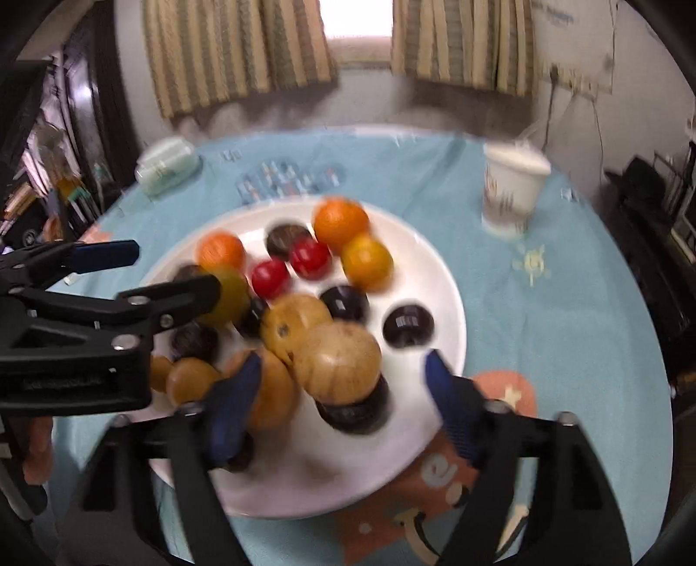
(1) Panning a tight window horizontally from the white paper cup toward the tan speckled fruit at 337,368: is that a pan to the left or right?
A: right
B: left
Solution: B
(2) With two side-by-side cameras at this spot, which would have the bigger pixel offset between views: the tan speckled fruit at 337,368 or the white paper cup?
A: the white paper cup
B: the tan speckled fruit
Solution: B
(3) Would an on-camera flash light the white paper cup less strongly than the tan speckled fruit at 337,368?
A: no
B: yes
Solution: B
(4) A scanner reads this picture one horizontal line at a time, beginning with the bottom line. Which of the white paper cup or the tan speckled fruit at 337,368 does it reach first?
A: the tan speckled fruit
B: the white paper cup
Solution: A
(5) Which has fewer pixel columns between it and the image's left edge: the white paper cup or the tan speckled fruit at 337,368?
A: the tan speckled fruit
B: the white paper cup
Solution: A
